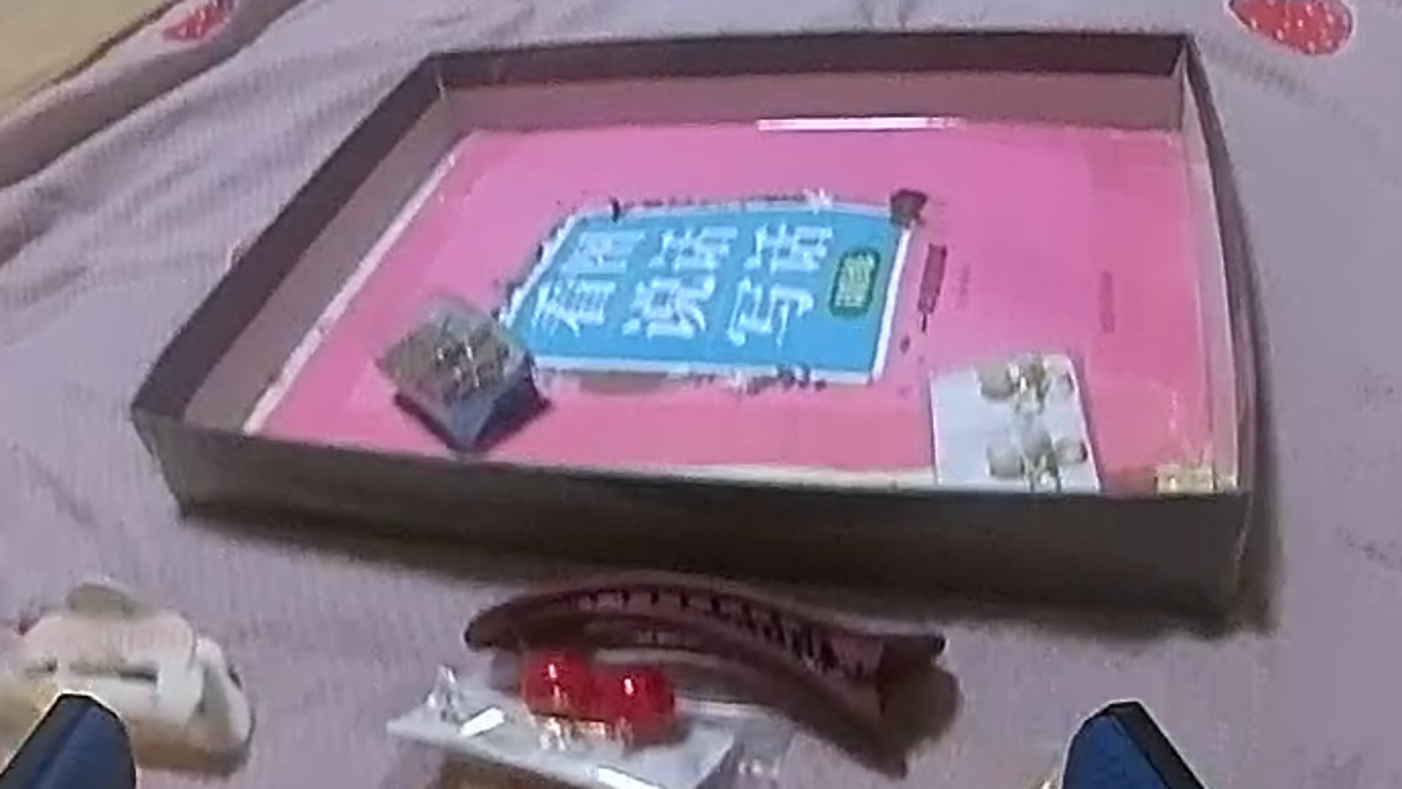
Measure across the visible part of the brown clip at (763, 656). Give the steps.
Physical size ≈ 9.4 cm
Edge pixels: (532, 590), (934, 706)
Size in the image = sqrt((934 - 532)^2 + (706 - 590)^2) = 418 px
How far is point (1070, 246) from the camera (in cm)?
37.2
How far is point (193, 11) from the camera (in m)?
0.648
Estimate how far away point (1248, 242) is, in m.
0.352
